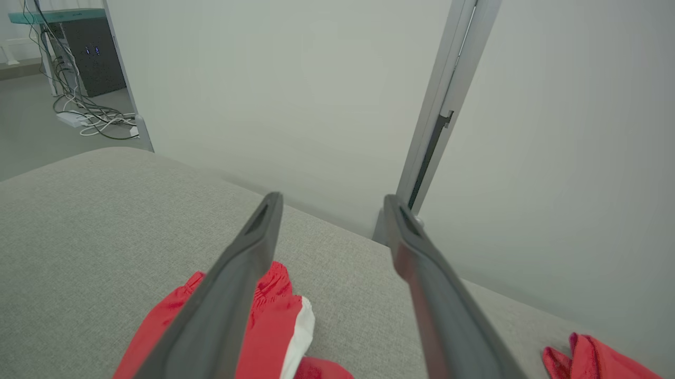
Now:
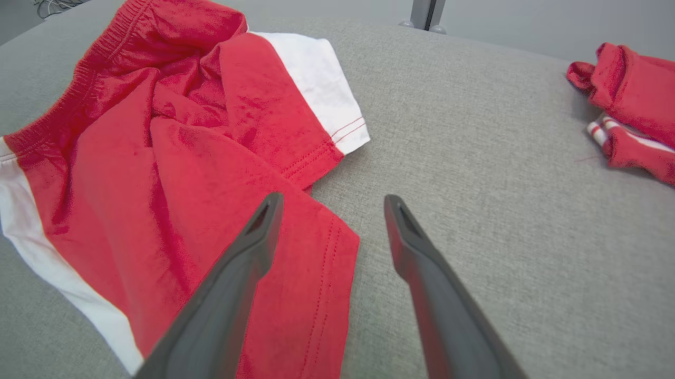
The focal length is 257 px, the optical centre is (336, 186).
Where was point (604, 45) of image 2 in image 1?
[577, 337]
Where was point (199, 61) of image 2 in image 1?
hidden
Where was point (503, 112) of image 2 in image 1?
out of view
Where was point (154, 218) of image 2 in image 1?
out of view
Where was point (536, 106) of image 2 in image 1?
out of view
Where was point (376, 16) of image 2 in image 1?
[363, 196]
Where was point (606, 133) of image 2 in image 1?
out of view
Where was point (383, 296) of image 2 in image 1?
out of view
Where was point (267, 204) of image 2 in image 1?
on the gripper
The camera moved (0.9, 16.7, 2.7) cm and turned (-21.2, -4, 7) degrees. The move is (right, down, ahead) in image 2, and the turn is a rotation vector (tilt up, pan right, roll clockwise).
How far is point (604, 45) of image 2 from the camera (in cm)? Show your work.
In image 1: (577, 337)
Lens distortion: too large to triangulate
Depth ≈ 23.3 cm
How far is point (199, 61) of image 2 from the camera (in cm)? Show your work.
In image 1: hidden, so can't triangulate
Depth ≈ 22.2 cm
